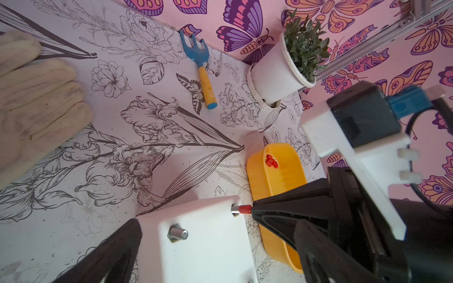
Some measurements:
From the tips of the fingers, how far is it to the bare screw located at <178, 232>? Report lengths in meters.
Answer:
~0.066 m.
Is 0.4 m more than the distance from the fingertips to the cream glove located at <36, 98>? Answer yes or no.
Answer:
Yes.
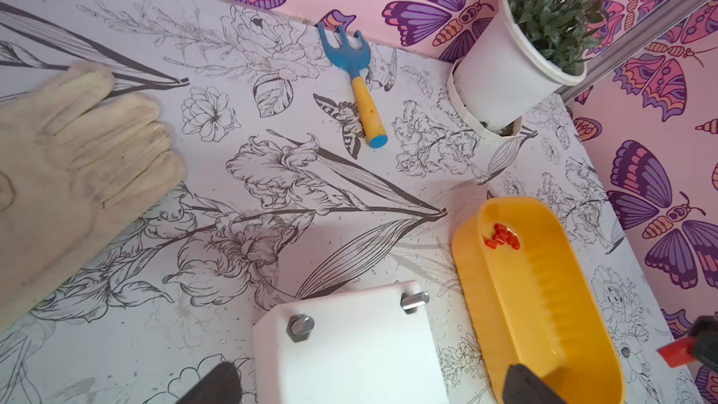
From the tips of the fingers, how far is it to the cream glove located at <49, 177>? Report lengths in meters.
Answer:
~0.297 m.
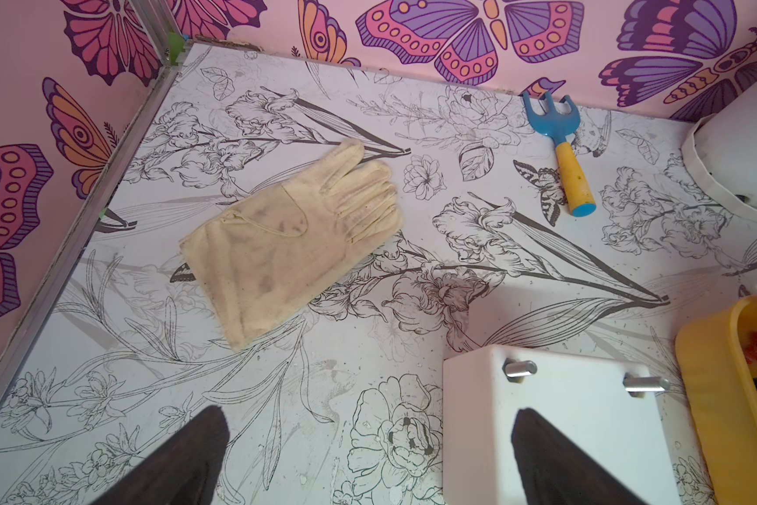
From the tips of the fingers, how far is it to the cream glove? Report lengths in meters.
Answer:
~0.253 m.
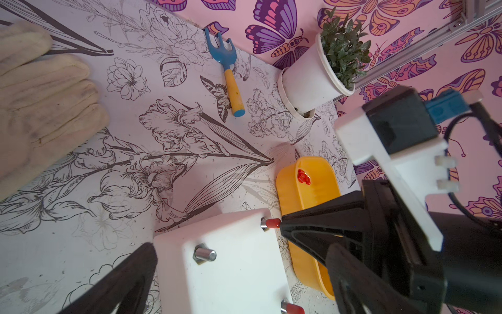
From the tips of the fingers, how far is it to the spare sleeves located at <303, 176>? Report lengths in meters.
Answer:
~0.388 m.
